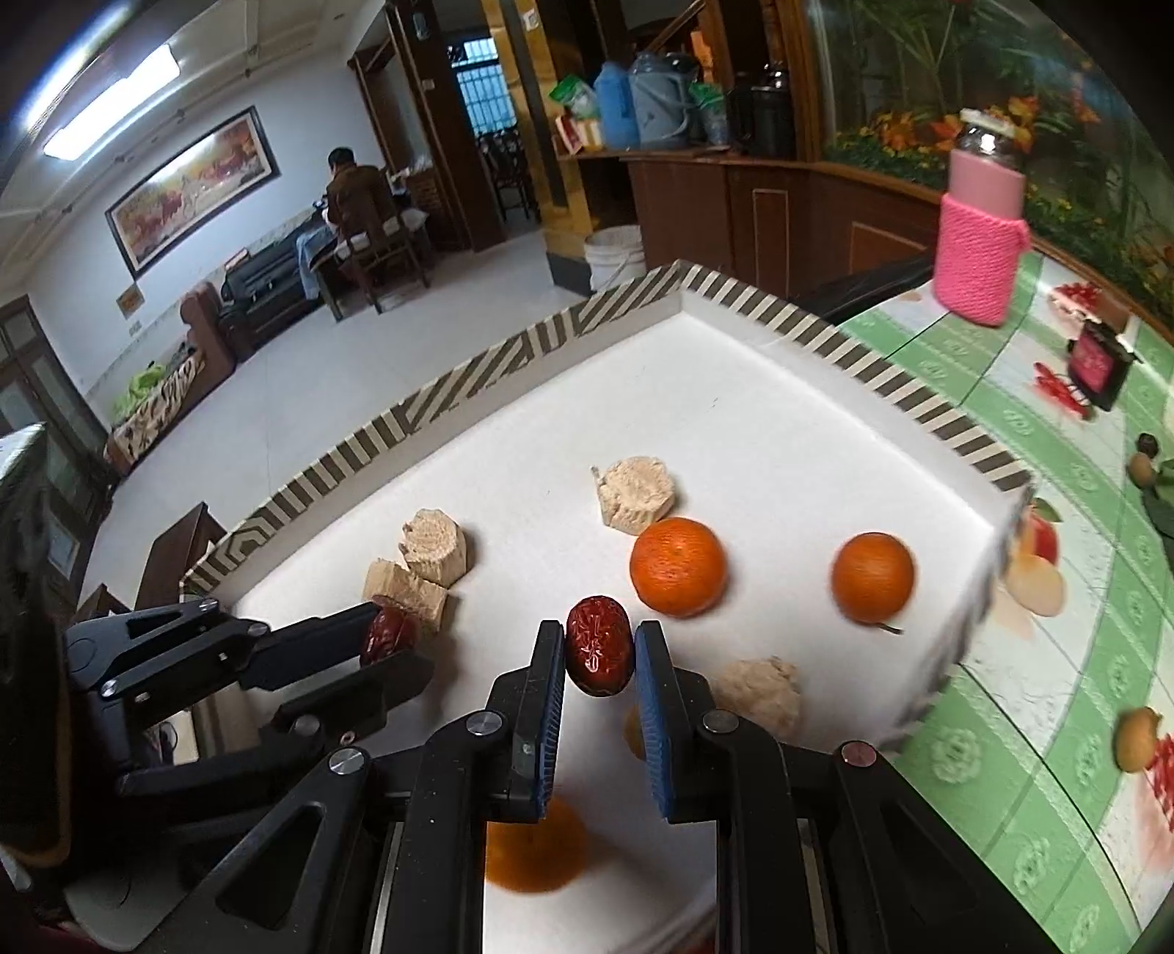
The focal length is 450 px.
I'm curious how wide the mandarin is. Report lengths in centimeters.
3.2
